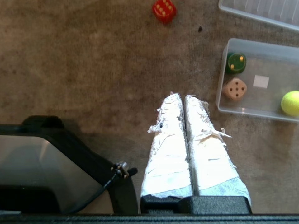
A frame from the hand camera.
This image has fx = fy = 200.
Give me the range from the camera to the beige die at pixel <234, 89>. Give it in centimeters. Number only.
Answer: 51
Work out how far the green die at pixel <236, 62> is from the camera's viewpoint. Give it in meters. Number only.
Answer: 0.50
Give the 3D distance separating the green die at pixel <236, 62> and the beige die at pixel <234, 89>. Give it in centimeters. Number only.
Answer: 7
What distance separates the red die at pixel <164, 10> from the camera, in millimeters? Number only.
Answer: 513
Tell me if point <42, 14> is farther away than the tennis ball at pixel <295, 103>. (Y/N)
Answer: Y
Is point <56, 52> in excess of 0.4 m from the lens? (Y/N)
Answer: Y
